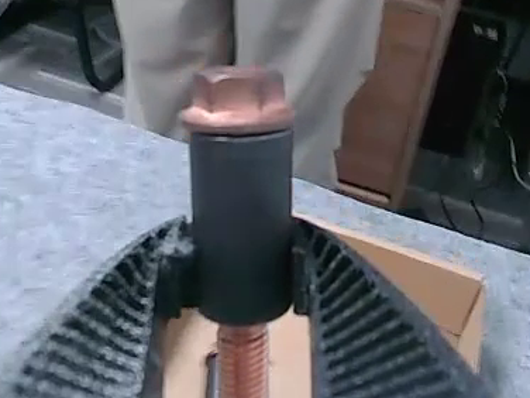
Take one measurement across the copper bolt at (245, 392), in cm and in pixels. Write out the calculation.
True size ~ 1.0 cm
Opposite edges: (220, 392), (268, 392)
Size in pixels = 268 - 220 = 48 px
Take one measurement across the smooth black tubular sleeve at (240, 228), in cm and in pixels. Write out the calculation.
True size ~ 1.9 cm
Opposite edges: (192, 230), (292, 227)
Size in pixels = sqrt((292 - 192)**2 + (230 - 227)**2) = 100 px
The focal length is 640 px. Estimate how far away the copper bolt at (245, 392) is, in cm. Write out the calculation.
Distance from the camera = focal length * true size / size in pixels = 640 * 1.0 / 48 = 13.3 cm
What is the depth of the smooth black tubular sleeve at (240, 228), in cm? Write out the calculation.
Distance from the camera = focal length * true size / size in pixels = 640 * 1.9 / 100 = 12.2 cm
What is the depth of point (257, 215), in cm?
11.8
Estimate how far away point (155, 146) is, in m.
0.46
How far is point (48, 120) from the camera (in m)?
0.47
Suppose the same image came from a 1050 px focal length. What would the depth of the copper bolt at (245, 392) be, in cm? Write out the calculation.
Distance from the camera = focal length * true size / size in pixels = 1050 * 1.0 / 48 = 21.9 cm
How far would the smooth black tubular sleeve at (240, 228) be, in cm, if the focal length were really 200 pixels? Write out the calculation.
Distance from the camera = focal length * true size / size in pixels = 200 * 1.9 / 100 = 3.8 cm
